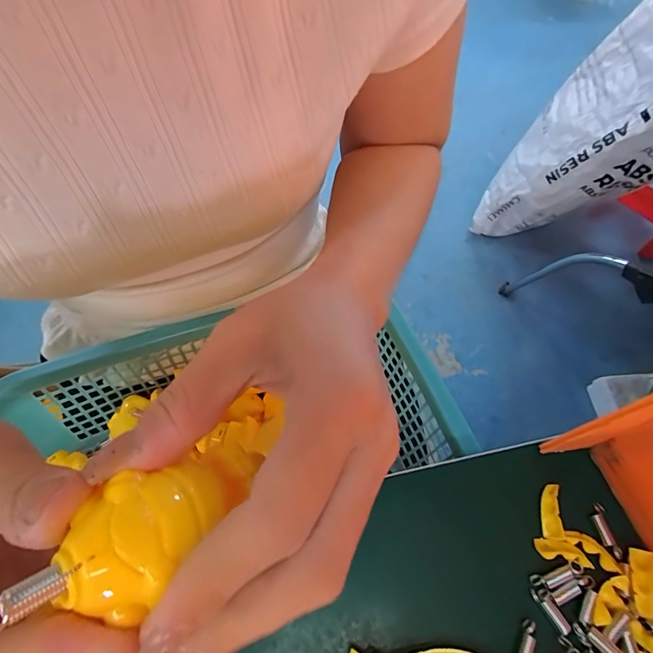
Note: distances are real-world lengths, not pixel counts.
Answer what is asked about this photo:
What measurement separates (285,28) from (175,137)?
56mm

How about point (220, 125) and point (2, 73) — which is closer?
point (2, 73)

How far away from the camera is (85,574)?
9.2 cm

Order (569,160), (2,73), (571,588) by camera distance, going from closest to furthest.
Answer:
(2,73)
(571,588)
(569,160)

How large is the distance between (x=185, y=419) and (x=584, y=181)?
117.8 centimetres

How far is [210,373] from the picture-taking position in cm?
12.3

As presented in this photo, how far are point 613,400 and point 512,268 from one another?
47.5cm

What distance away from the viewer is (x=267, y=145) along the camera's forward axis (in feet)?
0.528

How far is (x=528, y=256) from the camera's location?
1.249m

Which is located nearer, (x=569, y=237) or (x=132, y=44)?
(x=132, y=44)

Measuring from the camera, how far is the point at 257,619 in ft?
0.311

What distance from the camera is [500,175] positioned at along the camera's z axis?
1.152 meters

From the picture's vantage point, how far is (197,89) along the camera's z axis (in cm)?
13.8

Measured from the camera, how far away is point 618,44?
903mm

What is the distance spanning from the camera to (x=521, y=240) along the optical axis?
4.333 feet

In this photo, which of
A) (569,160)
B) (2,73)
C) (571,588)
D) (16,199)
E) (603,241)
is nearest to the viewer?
(2,73)

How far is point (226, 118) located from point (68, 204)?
7.1 centimetres

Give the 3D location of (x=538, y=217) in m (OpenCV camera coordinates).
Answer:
(0.625, -0.320, 1.139)

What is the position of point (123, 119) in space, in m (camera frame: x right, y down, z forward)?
(-0.072, -0.073, 0.137)

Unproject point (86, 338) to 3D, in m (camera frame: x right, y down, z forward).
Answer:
(-0.213, 0.011, 0.342)

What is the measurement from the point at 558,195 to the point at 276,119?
1.119 metres
